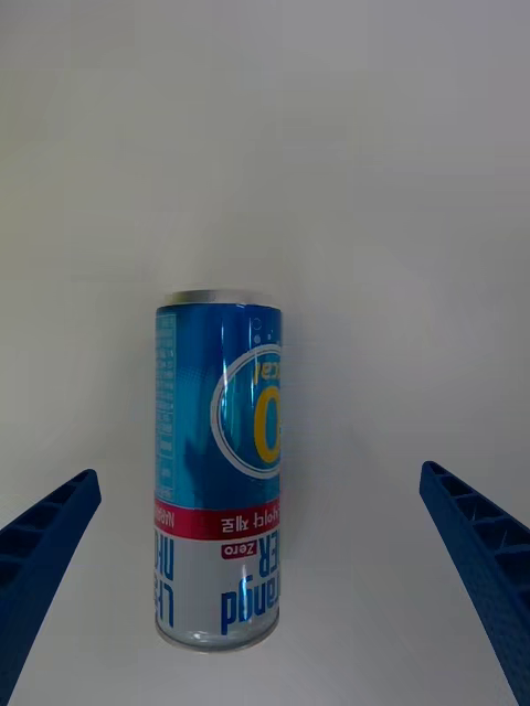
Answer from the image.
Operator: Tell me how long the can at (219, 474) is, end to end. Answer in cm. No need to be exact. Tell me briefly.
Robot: Tip to tip, the can at (219, 474) measures about 13 cm.
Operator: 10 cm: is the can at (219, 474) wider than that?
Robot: no
